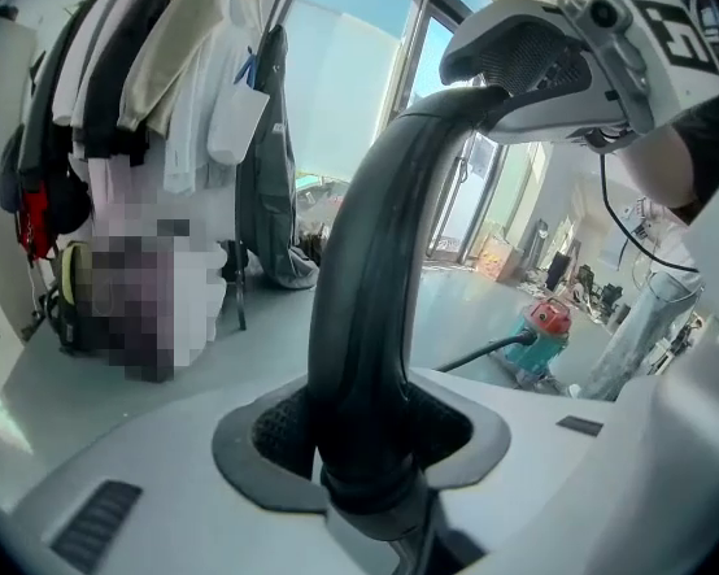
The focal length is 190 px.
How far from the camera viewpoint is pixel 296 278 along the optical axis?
107.9cm

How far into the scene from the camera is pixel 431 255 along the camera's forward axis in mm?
2262

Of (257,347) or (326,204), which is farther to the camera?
(326,204)

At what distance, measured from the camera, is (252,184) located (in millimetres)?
697

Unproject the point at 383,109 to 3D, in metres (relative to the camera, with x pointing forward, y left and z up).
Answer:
(1.188, -0.192, 1.394)

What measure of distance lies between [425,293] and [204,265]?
146.7 centimetres

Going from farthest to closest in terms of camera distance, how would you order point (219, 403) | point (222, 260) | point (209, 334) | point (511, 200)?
point (511, 200)
point (222, 260)
point (209, 334)
point (219, 403)

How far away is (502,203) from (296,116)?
2911 mm

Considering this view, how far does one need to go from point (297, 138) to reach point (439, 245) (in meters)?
1.900

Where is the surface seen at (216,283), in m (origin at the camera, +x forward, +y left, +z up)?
(0.700, 0.587, 0.008)

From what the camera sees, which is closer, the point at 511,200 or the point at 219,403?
the point at 219,403

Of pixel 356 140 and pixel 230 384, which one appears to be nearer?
pixel 230 384

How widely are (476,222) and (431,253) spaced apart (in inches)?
32.72

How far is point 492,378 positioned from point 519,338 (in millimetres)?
260

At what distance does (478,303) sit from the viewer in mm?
1664

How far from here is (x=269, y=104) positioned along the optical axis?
0.533m

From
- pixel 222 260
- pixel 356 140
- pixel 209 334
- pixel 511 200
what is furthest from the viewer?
pixel 511 200

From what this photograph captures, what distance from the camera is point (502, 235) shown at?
2738 mm

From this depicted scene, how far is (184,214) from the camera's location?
31.28 inches

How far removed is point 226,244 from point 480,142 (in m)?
2.615

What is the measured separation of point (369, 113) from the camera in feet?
3.875

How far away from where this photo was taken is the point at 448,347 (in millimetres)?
1059

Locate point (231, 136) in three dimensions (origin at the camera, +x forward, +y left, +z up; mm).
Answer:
(471, 426, 491)
